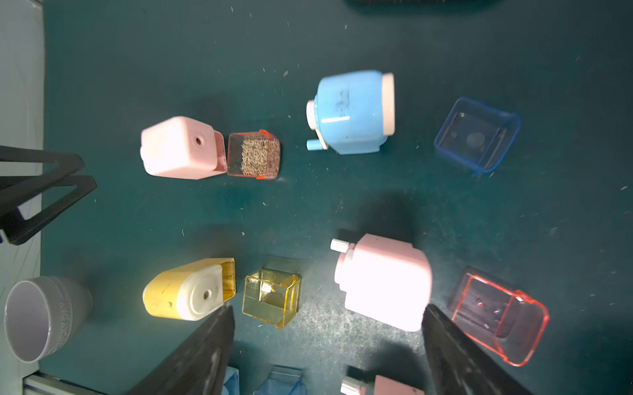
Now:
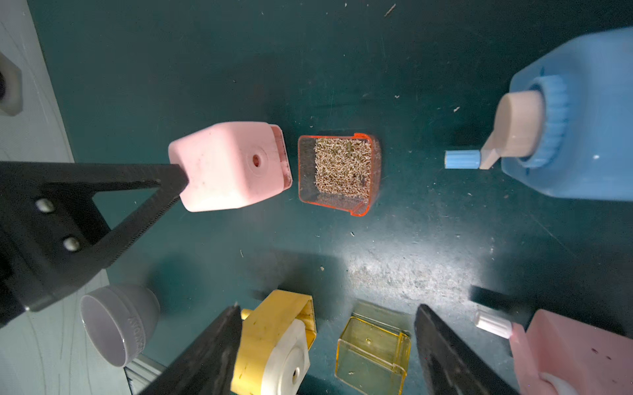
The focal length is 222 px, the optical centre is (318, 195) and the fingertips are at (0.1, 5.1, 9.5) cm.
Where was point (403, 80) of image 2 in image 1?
[292, 107]
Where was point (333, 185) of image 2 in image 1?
[252, 169]
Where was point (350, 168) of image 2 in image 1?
[262, 156]
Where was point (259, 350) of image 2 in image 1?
[180, 274]
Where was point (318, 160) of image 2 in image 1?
[243, 153]
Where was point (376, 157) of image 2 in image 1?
[277, 149]
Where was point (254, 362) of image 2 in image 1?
[174, 282]
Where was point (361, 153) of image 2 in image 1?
[269, 147]
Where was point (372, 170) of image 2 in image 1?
[275, 156]
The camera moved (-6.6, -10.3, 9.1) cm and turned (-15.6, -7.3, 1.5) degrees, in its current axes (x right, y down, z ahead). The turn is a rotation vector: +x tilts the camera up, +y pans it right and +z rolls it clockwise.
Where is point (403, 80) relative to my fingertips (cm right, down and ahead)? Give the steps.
Same point in image 1: (292, 107)
Lens distortion: small
Without the rotation = (292, 107) rotated by (15.6, 7.3, -1.5) degrees = (315, 28)
Disparity in x = 315 − 403 = -88 px
Pixels from centre = 315 − 318 = -3 px
Depth = (focal length × move right − pixels from centre × move ahead) ÷ disparity = (222 × (-6.6) − (-3) × 9.1) ÷ (-88) = (-1465.2 − (-27.3)) ÷ (-88) = -1437.9 ÷ (-88) = 16.3 cm
Right of the camera ≈ 6.3 cm
Down from the camera ≈ -7.9 cm
Offset = (right, down, depth) − fingertips = (6.3, -7.9, 16.3) − (0.1, 5.1, 9.5) = (6.2, -13.0, 6.8) cm
Is that point where the fingertips would close? no
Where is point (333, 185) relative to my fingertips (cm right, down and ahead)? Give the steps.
Same point in image 1: (252, 169)
Lens distortion: small
Without the rotation = (252, 169) rotated by (15.6, 7.3, -1.5) degrees = (277, 107)
Disparity in y = 107 − 185 = -78 px
Pixels from centre = 107 − 195 = -88 px
Depth = (focal length × move down − pixels from centre × move ahead) ÷ disparity = (222 × (-10.3) − (-88) × 9.1) ÷ (-78) = (-2286.6 − (-800.8)) ÷ (-78) = -1485.8 ÷ (-78) = 19.0 cm
Right of the camera = (x − centre x) × depth ÷ focal length = (333 − 318) × 19.0 ÷ 222 = 1.3 cm
Down from the camera = (y − centre y) × depth ÷ focal length = (185 − 195) × 19.0 ÷ 222 = -0.9 cm
Offset = (right, down, depth) − fingertips = (1.3, -0.9, 19.0) − (0.1, 5.1, 9.5) = (1.2, -6.0, 9.5) cm
Is that point where the fingertips would close? no
